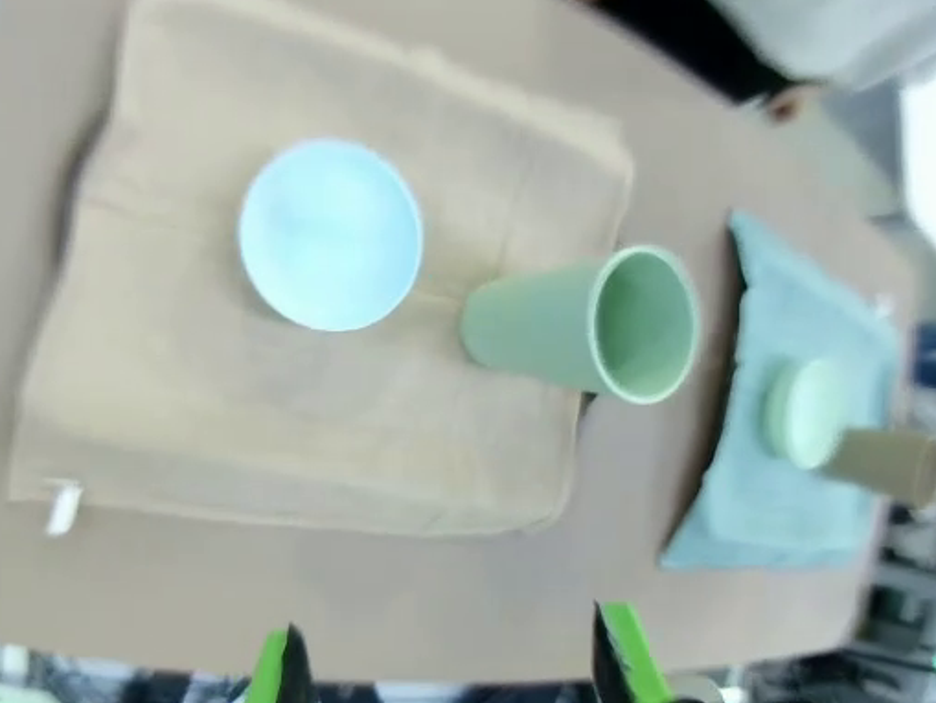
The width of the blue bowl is 11.6cm.
